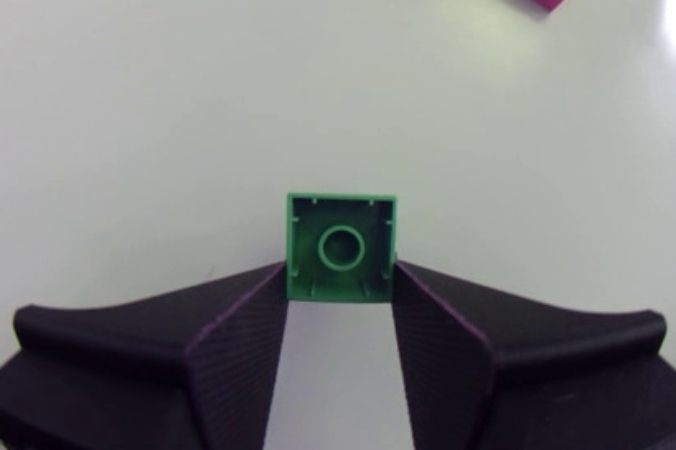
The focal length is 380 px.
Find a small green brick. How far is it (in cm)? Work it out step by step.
Location: (342, 225)
Opposite edges: (339, 300), (342, 194)
Size in pixels = √((342 - 339)² + (300 - 194)²) = 106 px
Real size ≈ 3.2 cm
Depth = focal length · real size / size in pixels = 380 · 3.2 / 106 = 11.5 cm
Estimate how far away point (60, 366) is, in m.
0.037
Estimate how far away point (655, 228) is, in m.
0.158
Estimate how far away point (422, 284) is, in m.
0.081
